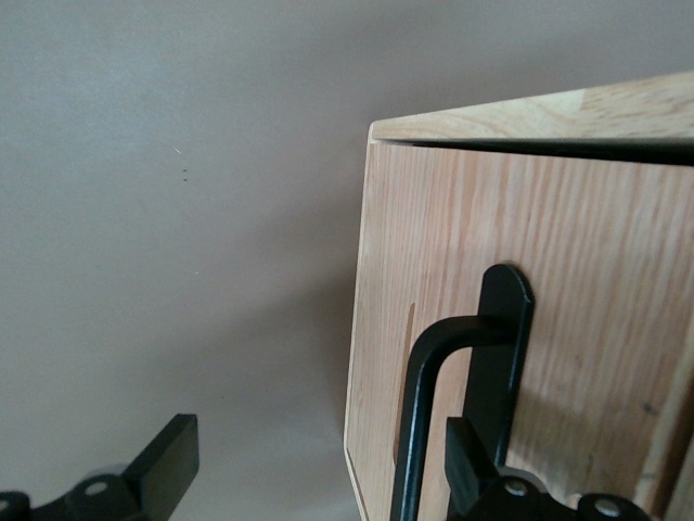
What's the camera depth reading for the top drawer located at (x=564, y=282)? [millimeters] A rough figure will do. Its depth is about 123 mm.
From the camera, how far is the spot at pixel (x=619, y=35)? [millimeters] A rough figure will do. About 387 mm from the camera.
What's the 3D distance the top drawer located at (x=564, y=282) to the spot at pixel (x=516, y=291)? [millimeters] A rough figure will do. Best guess: 19 mm.
